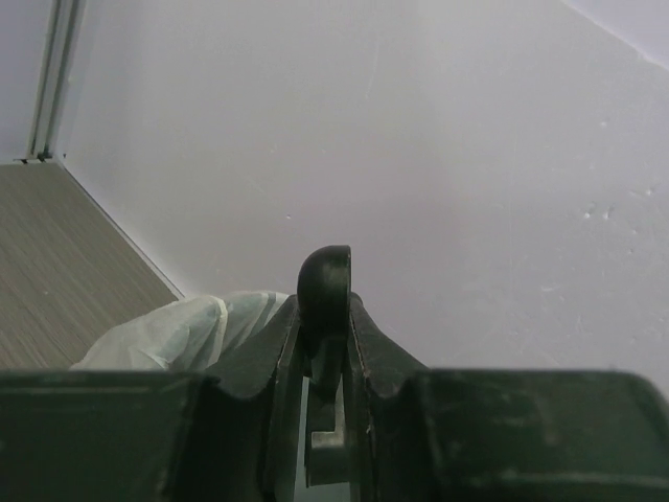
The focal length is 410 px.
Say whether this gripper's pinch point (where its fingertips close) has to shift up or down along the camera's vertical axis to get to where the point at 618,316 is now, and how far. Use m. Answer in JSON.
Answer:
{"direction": "down", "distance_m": 0.040}

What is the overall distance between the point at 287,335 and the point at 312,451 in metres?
0.04

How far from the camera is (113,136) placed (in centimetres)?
66.6

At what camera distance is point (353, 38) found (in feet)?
1.46

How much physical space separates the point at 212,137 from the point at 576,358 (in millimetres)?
516

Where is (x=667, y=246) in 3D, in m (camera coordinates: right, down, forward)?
(0.299, -0.008, 0.358)

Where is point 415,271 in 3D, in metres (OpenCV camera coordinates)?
(0.100, 0.018, 0.476)

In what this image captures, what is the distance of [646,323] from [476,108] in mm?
260

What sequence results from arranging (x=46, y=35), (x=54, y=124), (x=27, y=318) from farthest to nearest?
1. (x=54, y=124)
2. (x=46, y=35)
3. (x=27, y=318)

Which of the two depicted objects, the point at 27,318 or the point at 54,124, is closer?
the point at 27,318

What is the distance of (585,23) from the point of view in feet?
1.15

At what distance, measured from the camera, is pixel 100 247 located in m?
0.64

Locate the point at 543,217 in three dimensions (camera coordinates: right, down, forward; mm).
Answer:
(210, -38, 400)

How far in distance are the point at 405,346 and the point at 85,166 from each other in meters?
0.63

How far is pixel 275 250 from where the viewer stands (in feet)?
1.85

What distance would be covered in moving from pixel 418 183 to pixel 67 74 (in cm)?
62.2

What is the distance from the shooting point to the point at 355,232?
50.0 cm

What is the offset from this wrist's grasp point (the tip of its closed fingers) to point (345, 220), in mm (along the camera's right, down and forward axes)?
(22, -61, 353)

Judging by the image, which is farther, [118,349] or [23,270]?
[23,270]

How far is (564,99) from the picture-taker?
368 millimetres

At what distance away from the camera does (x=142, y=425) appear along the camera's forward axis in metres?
0.03

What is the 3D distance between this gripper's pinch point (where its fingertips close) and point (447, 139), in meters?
0.33

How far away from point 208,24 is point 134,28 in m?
0.14

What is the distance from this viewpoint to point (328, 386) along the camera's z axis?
0.410ft

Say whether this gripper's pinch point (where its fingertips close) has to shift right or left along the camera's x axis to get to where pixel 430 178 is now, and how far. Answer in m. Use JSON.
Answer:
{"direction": "right", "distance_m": 0.111}

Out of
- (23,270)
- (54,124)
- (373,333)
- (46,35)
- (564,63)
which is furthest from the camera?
(54,124)
